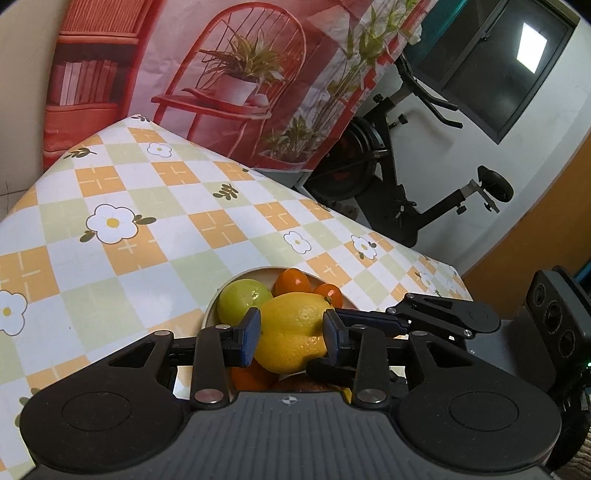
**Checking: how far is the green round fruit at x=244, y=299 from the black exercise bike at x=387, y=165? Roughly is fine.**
roughly 127 centimeters

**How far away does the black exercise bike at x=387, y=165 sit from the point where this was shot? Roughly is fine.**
roughly 127 centimeters

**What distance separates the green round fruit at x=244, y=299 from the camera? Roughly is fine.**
roughly 21 centimeters

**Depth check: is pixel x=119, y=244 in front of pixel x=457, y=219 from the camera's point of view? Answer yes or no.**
yes

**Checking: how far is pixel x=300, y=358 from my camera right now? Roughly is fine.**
roughly 15 centimeters

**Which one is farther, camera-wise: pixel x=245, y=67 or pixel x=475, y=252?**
pixel x=475, y=252

